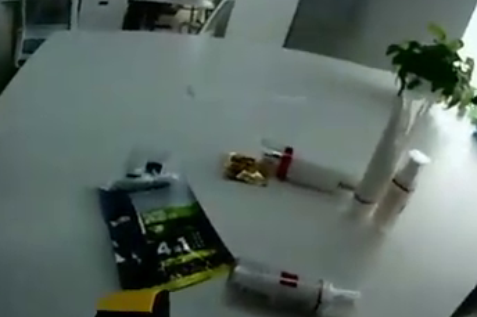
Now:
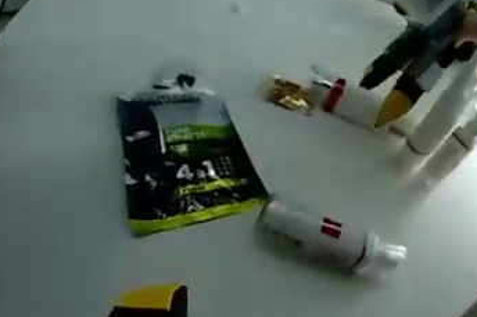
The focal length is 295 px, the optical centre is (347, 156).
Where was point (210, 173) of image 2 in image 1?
[185, 248]
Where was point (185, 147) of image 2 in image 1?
[160, 227]
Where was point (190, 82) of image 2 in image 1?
[158, 169]
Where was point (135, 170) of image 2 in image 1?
[122, 250]
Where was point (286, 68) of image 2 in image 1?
[240, 145]
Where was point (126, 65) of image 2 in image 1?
[101, 157]
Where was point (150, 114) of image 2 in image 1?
[128, 201]
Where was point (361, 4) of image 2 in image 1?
[310, 65]
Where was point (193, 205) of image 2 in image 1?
[174, 275]
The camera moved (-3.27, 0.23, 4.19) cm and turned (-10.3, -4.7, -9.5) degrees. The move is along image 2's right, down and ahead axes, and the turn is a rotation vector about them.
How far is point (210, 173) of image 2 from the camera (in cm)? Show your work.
Match in image 1: (185, 248)
Lens distortion: too large to triangulate
Depth ≈ 22.8 cm
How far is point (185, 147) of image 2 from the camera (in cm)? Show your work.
Match in image 1: (160, 227)
Lens distortion: too large to triangulate
Depth ≈ 23.1 cm
